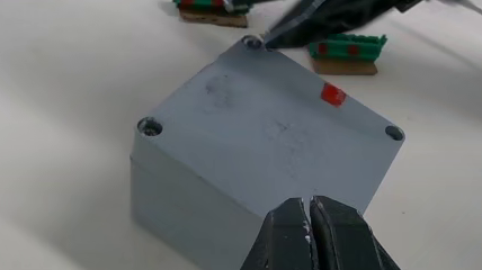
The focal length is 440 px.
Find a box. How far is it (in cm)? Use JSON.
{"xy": [261, 141], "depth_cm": 13.9}
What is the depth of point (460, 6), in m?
0.34
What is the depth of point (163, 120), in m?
0.13
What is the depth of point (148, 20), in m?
0.24
